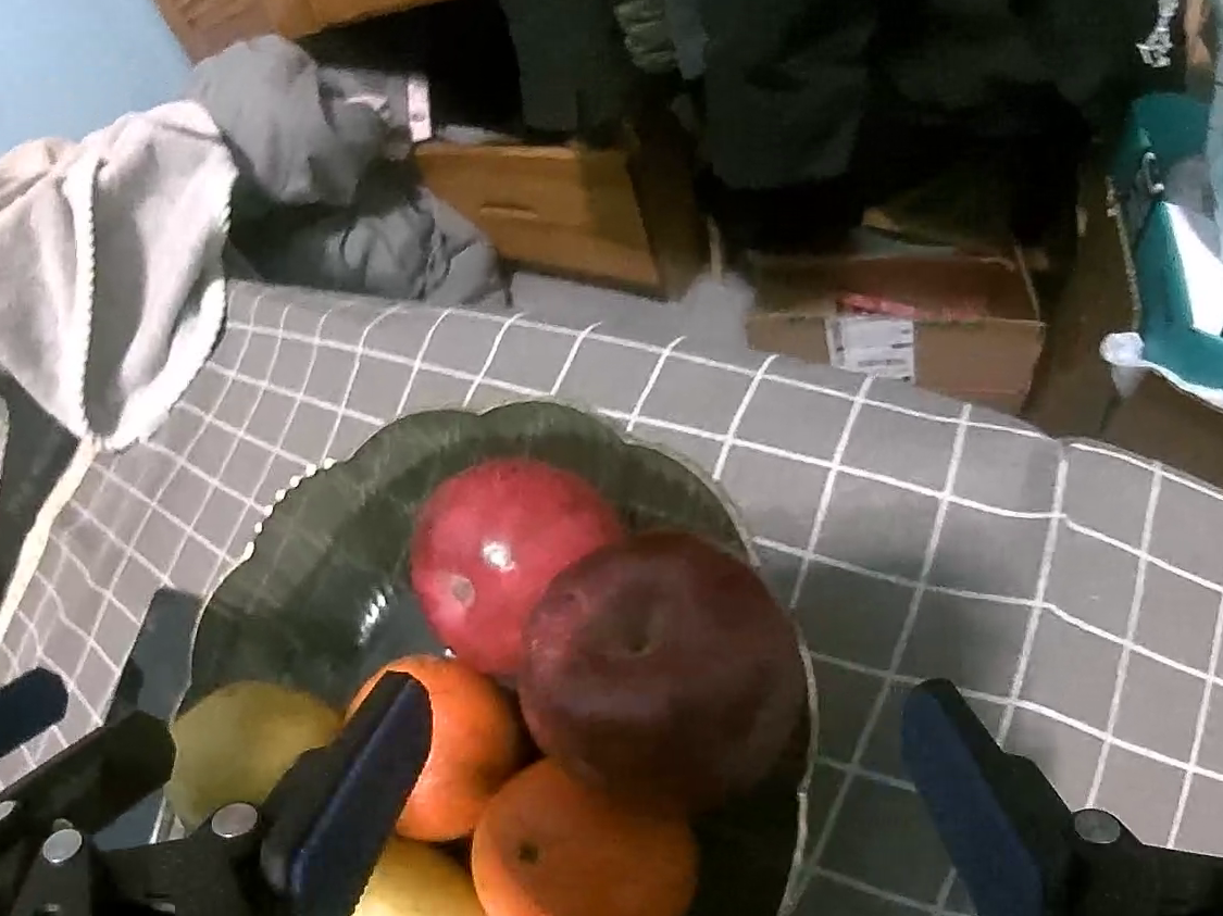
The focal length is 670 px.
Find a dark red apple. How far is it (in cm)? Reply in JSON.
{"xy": [508, 524], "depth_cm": 19.1}
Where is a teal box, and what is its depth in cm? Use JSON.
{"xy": [1167, 126], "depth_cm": 31.8}
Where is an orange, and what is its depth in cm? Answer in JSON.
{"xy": [586, 881], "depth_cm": 14.9}
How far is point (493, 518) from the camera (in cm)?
19.2
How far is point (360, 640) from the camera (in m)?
0.250
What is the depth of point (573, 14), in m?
0.381
